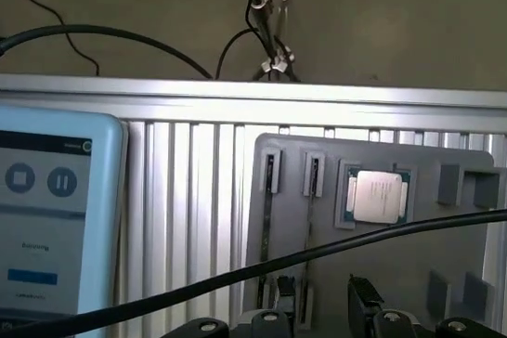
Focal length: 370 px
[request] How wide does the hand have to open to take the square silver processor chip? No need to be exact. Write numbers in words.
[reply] five centimetres
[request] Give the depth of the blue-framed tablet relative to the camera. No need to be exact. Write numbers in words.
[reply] twenty-nine centimetres
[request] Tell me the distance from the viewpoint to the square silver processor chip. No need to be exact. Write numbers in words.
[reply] thirty centimetres
